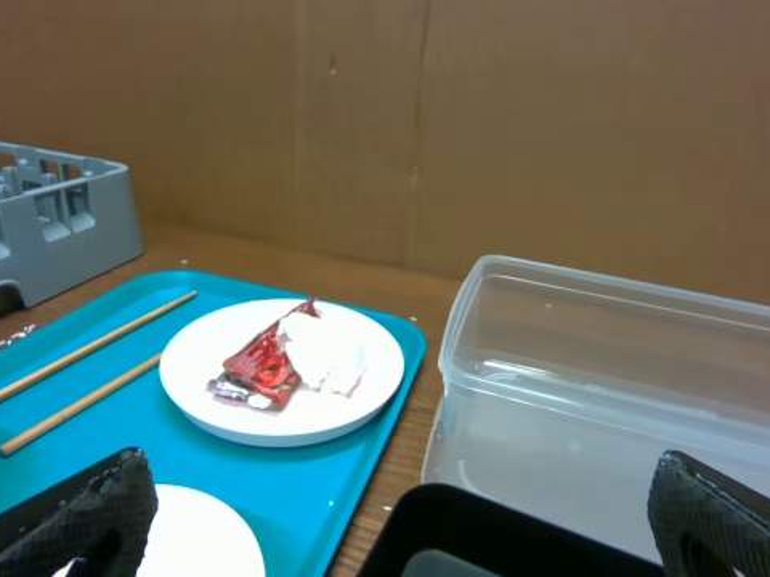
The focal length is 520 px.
To grab the red wrapper, do I steer left or right? Answer: Left.
How deep is the red wrapper relative to the fingertips, in the gripper's pointing direction (inches)? No need to be exact. Answer: Approx. 10 inches.
What's the sideways correction so the jaws line up with the white round plate near <320, 415> (inches)? No need to be exact. Answer: 2 inches to the left.
What's the forward offset of the white round plate near <320, 415> from the fingertips along the tool axis (inches)? No need to be exact. Answer: Approx. 9 inches.
